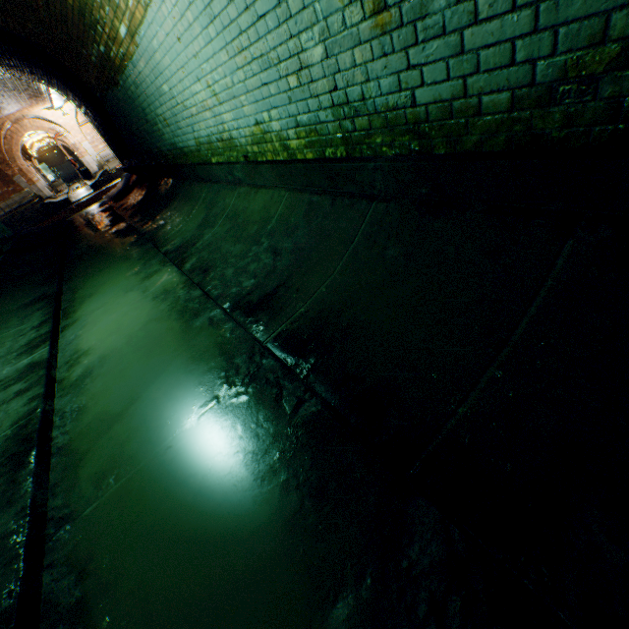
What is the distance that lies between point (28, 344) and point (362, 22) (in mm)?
4713

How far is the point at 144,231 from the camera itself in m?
5.88

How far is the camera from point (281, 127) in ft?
9.70

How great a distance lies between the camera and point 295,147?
9.86ft

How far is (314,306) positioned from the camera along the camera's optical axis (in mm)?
2215

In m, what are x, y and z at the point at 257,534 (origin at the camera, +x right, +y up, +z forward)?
(-0.26, -0.98, 1.41)

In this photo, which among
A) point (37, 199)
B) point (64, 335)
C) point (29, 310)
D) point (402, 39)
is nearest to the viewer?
point (402, 39)

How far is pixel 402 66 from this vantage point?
1735 mm

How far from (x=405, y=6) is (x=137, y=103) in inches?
250

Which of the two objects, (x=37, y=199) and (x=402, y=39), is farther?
(x=37, y=199)

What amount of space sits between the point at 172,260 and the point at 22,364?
1.95 metres

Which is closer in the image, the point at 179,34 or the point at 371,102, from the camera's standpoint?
the point at 371,102

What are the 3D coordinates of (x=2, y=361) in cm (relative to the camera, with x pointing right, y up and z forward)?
(-361, -54, 364)

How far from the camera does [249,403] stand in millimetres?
1992

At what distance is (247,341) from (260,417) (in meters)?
0.74

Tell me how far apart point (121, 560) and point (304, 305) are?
1.72 m

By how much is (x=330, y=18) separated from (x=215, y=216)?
294 centimetres

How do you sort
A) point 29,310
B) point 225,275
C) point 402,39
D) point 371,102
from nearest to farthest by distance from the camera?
1. point 402,39
2. point 371,102
3. point 225,275
4. point 29,310

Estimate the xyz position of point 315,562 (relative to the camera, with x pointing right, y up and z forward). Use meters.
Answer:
(0.01, -0.99, 1.25)

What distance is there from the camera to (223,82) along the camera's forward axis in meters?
3.21

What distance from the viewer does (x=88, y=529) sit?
1757 millimetres

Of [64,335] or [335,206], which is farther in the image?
[64,335]

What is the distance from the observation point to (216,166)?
4.62 m
